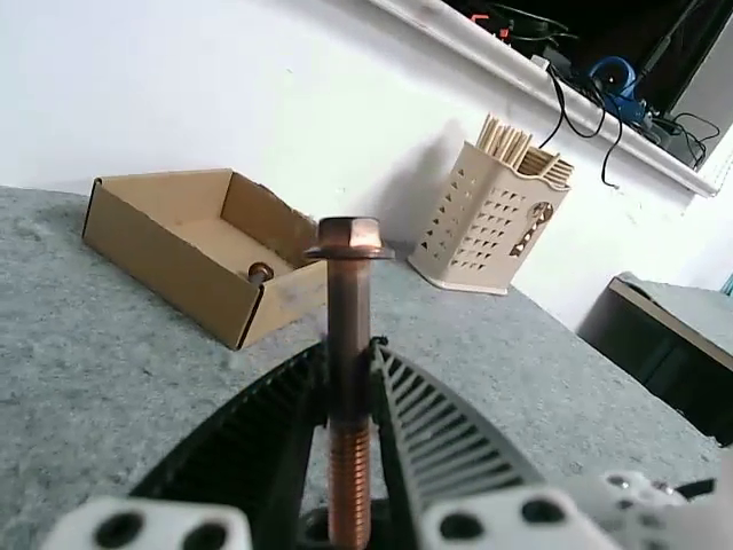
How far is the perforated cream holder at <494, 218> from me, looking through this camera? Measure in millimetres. Roughly 571 millimetres from the viewpoint.
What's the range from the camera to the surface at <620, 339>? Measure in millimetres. It's 1176 millimetres away.
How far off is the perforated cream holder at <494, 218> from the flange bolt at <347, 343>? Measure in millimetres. Close to 484 millimetres.
